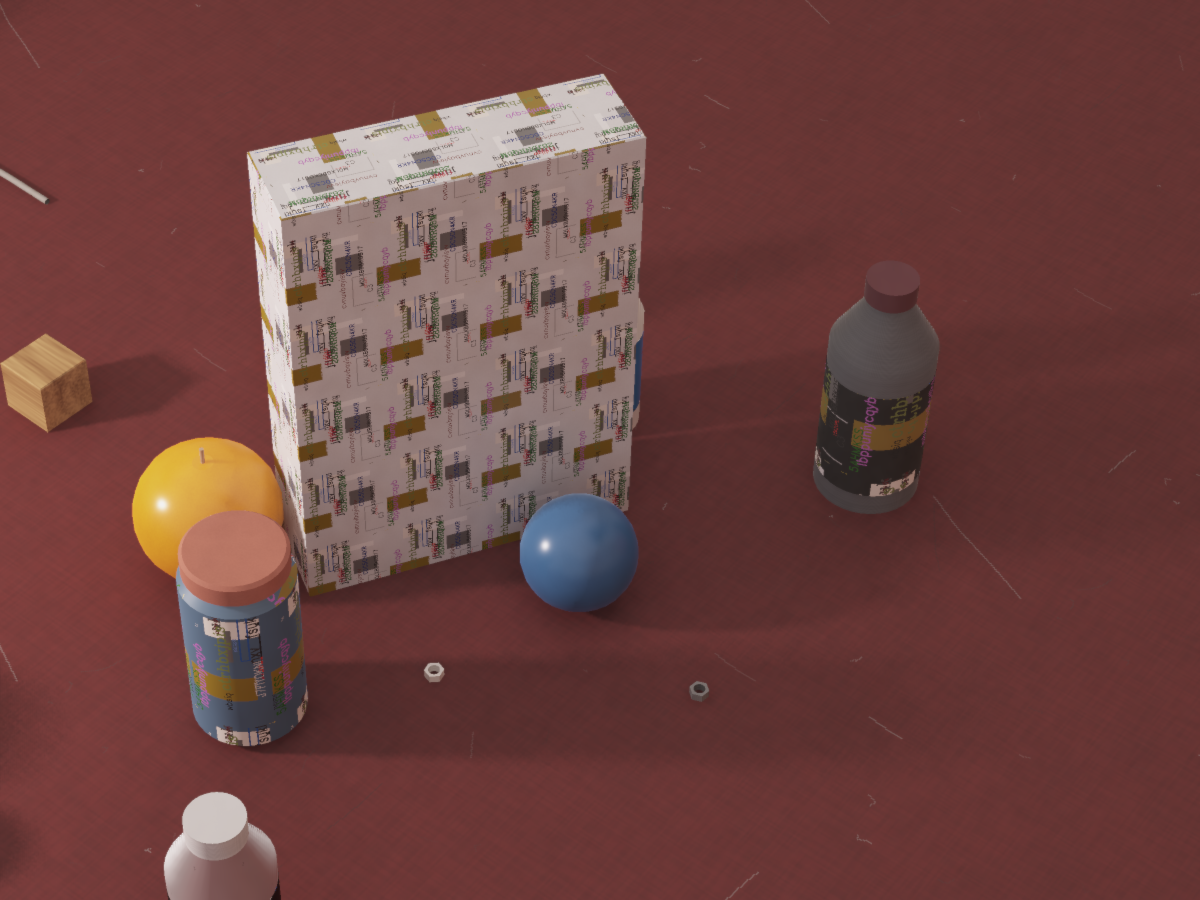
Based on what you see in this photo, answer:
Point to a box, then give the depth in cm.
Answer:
(449,324), 136.0 cm

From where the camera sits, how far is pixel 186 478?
1421 mm

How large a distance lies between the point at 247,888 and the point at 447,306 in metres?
0.32

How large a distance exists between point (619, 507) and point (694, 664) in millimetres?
123

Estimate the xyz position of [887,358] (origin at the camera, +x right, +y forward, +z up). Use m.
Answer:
(0.161, 1.442, 0.051)

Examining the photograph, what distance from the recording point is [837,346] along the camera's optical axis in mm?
1458

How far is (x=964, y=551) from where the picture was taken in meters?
1.50

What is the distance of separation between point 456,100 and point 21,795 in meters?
0.64

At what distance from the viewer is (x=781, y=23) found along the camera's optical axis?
73.72 inches

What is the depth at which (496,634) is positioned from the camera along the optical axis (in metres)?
1.45

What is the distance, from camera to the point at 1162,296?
1.67 metres

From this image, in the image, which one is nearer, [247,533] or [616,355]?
[247,533]

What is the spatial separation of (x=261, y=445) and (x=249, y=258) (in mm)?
174

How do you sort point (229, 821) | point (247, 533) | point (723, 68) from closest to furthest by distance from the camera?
1. point (229, 821)
2. point (247, 533)
3. point (723, 68)

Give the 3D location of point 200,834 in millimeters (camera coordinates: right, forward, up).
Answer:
(-185, 1199, -179)

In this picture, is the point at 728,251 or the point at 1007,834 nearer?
the point at 1007,834

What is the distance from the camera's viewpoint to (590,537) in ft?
4.64

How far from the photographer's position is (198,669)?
4.419 feet

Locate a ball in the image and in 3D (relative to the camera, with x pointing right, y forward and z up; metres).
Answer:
[579,552], at (-0.011, 1.414, -0.056)
